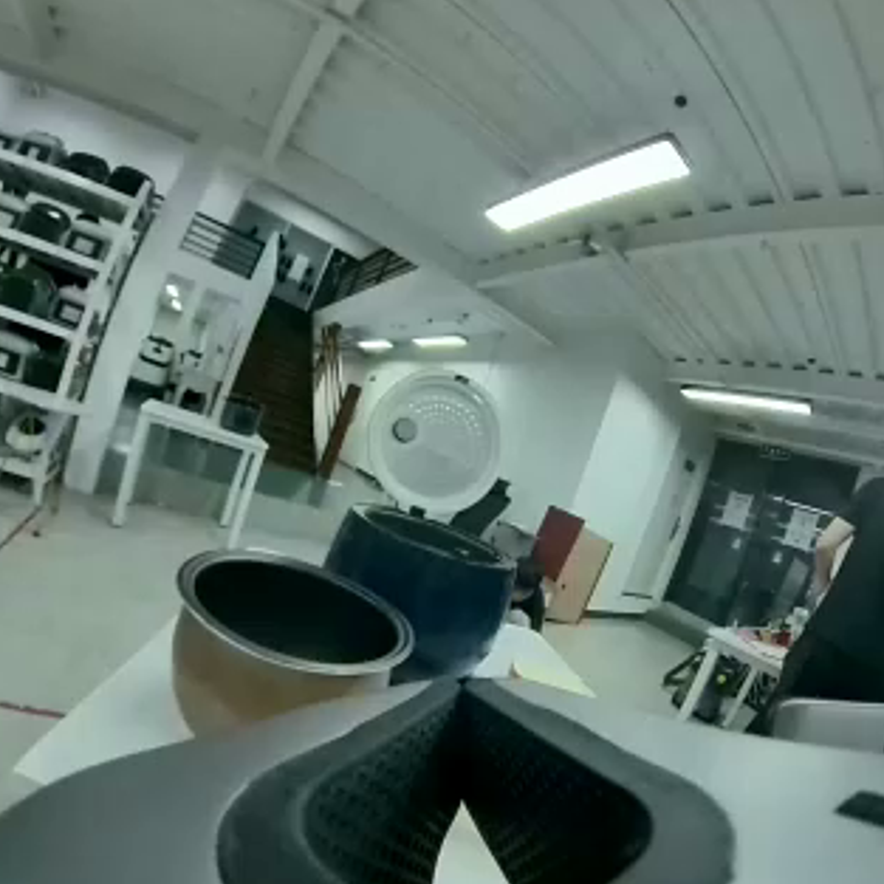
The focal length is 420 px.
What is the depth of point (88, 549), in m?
1.781
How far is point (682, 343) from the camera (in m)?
3.624
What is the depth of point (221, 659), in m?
0.285
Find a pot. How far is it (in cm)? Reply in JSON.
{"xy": [439, 574], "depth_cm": 52.9}
